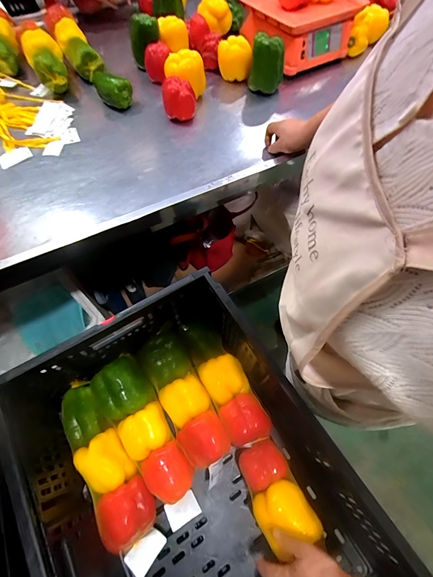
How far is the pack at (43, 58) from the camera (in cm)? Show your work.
Edge pixels: (23, 24), (67, 91)
True size ~ 23.1 cm
Apparent size = sqrt((67 - 23)**2 + (91 - 24)**2) = 80 px
Focal length ~ 270 px
Distance from the camera = focal length * true size / apparent size = 270 * 23.1 / 80 = 78.0 cm
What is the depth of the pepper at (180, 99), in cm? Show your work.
Edge pixels: (178, 77), (178, 121)
True size ~ 11.3 cm
Apparent size = 121 - 77 = 44 px
Distance from the camera = focal length * true size / apparent size = 270 * 11.3 / 44 = 69.3 cm
